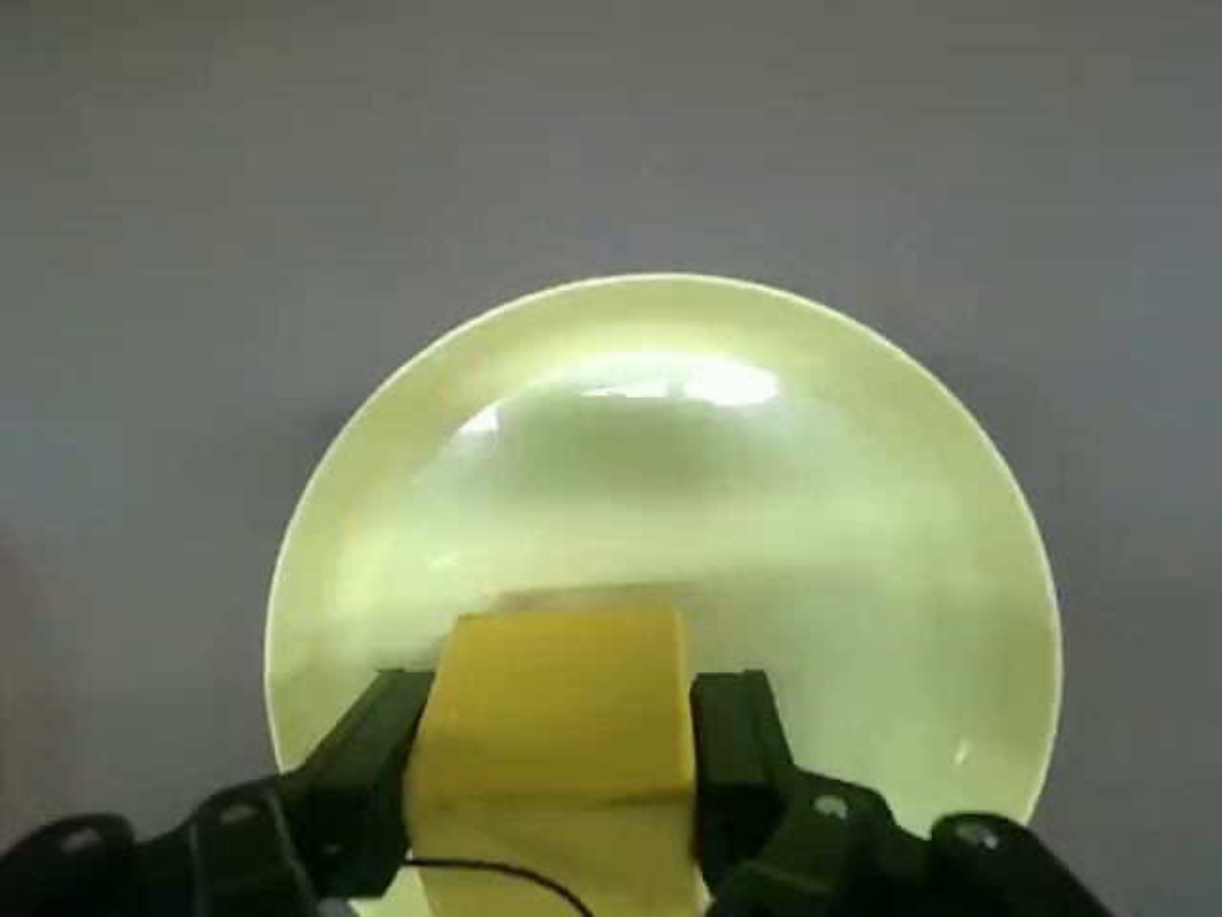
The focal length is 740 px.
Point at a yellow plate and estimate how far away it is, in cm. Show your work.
Location: (707, 444)
Edge pixels: (301, 501), (1049, 577)
Span in the image = sqrt((1049 - 301)^2 + (577 - 501)^2) = 752 px
True span: about 17.6 cm
Distance from the camera = focal length * true span / span in the image = 740 * 17.6 / 752 = 17.3 cm
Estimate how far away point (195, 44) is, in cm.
18.4
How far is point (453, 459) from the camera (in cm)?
18.3
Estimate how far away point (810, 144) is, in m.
0.184
